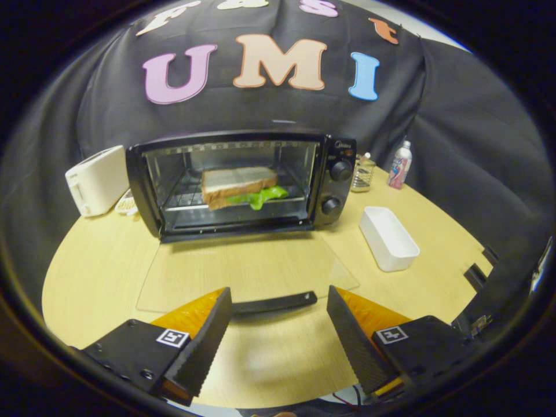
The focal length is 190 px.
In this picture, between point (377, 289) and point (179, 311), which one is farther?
point (377, 289)

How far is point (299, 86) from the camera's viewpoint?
58.0 cm

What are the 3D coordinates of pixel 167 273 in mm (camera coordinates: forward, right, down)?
(238, -170, 110)

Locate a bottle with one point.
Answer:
(400, 165)

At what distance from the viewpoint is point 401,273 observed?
0.852 ft

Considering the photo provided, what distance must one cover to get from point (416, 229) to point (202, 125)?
77.5 cm

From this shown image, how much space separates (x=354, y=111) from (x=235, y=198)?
0.748 metres

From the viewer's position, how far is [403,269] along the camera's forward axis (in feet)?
0.876

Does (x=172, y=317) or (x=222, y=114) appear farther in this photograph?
(x=222, y=114)

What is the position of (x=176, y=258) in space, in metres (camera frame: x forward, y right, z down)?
(0.266, -0.164, 0.090)

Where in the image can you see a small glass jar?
(363, 174)

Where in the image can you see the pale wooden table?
[98,272]

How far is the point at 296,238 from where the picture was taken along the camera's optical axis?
0.328m

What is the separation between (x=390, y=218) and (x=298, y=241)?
19.9 centimetres

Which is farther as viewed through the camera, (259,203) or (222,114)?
(222,114)

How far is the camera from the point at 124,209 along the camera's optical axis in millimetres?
341

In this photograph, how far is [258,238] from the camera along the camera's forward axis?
0.323 meters

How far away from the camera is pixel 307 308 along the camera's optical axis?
8.32 inches

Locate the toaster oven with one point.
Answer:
(240, 182)

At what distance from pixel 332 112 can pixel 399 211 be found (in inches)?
21.21

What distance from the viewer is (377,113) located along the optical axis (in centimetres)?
70.6
